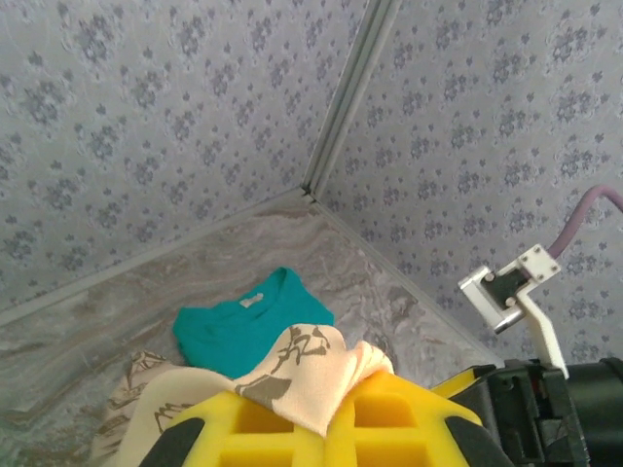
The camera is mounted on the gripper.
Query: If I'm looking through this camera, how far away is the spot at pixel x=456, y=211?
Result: Approximately 74.9 centimeters
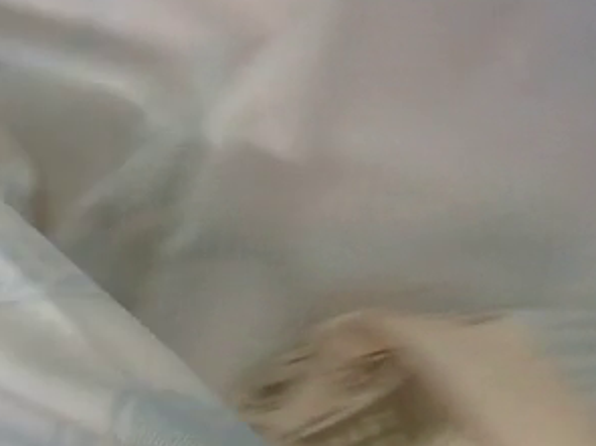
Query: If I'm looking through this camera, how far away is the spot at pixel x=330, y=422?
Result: Approximately 17.5 centimeters
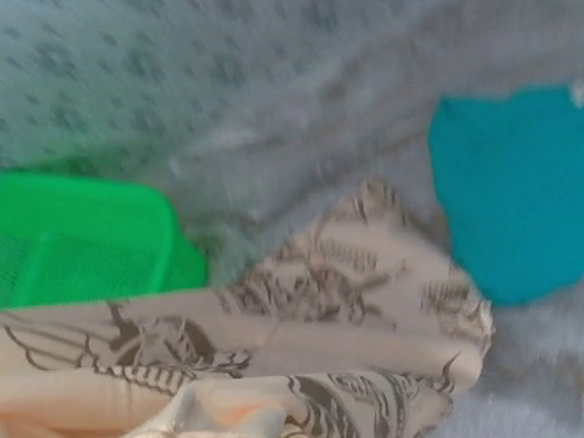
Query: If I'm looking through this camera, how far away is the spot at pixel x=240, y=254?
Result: Approximately 56.0 centimeters
